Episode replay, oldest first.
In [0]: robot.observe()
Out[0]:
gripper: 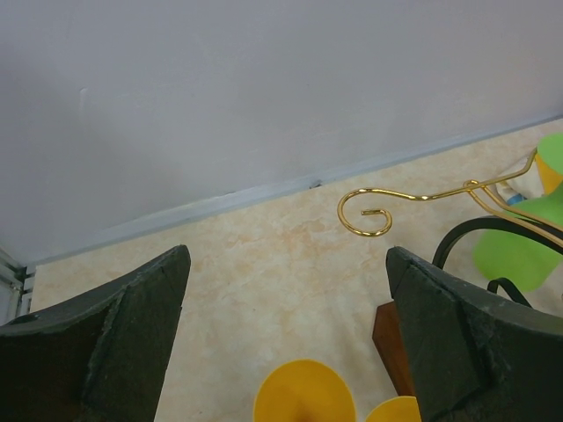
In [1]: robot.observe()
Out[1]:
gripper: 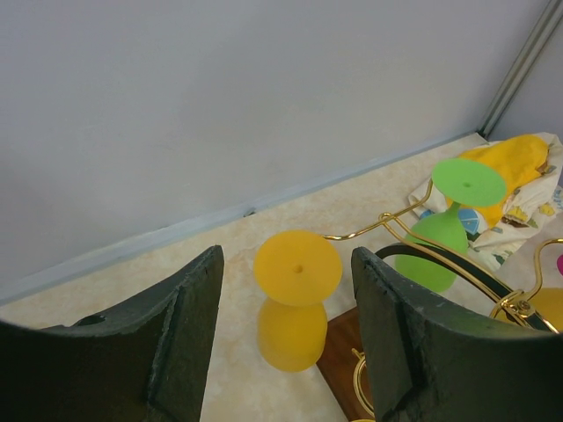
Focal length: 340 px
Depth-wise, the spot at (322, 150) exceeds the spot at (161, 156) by 15.8 centimeters.
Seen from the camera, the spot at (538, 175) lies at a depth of 65.5 centimeters.
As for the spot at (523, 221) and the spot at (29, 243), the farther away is the spot at (523, 221).
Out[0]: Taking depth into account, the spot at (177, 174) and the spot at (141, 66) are 18.4 centimeters apart.
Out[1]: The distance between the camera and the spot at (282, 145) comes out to 60.8 centimeters.
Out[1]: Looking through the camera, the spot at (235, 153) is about 57.1 centimeters away.
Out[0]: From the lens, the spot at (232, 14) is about 39.8 centimeters away.
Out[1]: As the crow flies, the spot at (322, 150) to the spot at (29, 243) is 50.6 centimeters.
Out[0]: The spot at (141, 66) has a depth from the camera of 41.2 centimeters.
